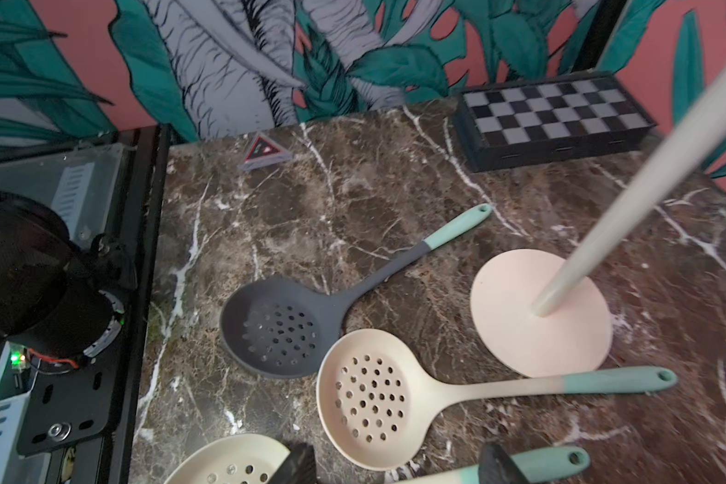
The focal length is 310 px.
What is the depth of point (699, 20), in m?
0.418
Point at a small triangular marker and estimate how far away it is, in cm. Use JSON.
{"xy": [264, 150], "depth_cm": 42.9}
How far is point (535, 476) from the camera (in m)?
0.241
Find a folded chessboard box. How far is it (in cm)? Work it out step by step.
Location: (553, 118)
Opposite edges: (455, 133), (641, 107)
Span in pixels = sqrt((641 - 455)^2 + (133 - 107)^2) = 188 px
Actual span ≈ 25.6 cm
Distance = focal length * actual span / span in pixels = 310 * 25.6 / 188 = 42.2 cm
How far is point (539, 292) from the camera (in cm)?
32.6
